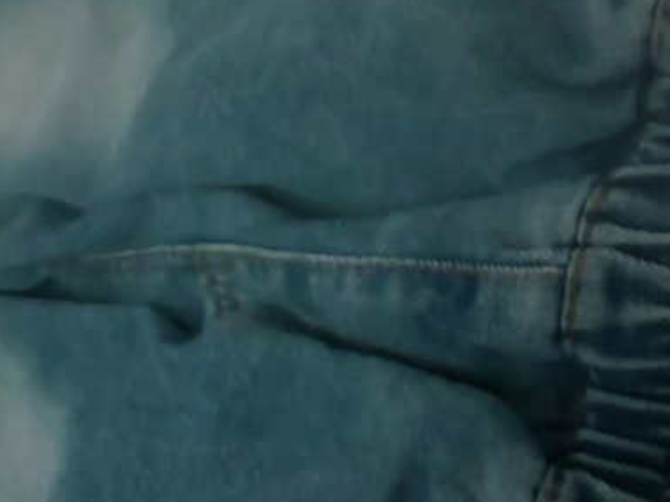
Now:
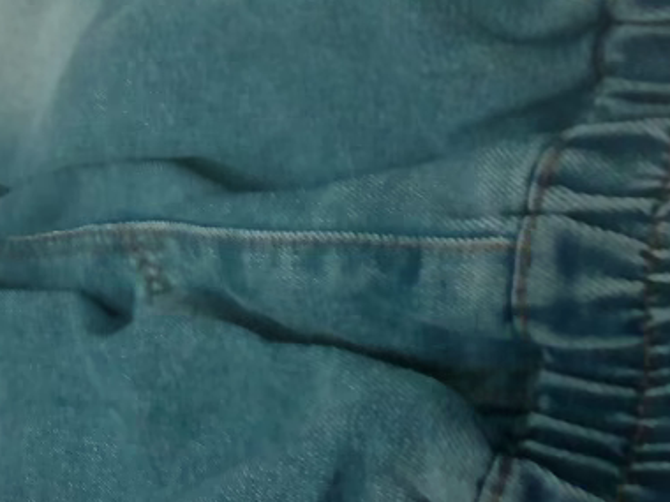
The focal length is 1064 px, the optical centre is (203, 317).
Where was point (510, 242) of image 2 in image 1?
[561, 271]
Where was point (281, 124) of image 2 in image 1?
[346, 157]
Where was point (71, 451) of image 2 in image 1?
[144, 455]
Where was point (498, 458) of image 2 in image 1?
[551, 468]
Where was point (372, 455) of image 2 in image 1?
[435, 465]
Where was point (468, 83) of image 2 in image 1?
[522, 125]
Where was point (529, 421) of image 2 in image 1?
[578, 436]
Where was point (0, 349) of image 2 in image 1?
[77, 359]
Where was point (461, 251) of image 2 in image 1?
[514, 278]
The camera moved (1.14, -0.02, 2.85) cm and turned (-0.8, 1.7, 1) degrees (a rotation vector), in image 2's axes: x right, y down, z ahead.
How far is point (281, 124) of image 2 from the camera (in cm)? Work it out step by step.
Same point in image 1: (346, 157)
Lens distortion: small
Without the rotation = (346, 157) rotated by (0.8, -1.7, -1) degrees = (311, 140)
Disparity in x = 311 - 281 = 30 px
Pixels from centre = 311 - 203 = 108 px
Depth = (focal length × move right - pixels from centre × move ahead) / disparity = (1064 × 1.14 - 108 × 2.85) / 30 = (1212.96 - 307.8) / 30 = 905.16 / 30 = 30.2 cm
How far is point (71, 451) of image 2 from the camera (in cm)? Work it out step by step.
Same point in image 1: (144, 455)
Lens distortion: small
Without the rotation = (144, 455) rotated by (0.8, -1.7, -1) degrees = (115, 441)
Disparity in x = 115 - 71 = 44 px
Pixels from centre = 115 - 203 = -88 px
Depth = (focal length × move right - pixels from centre × move ahead) / disparity = (1064 × 1.14 - (-88) × 2.85) / 44 = (1212.96 - (-250.8)) / 44 = 1463.76 / 44 = 33.3 cm
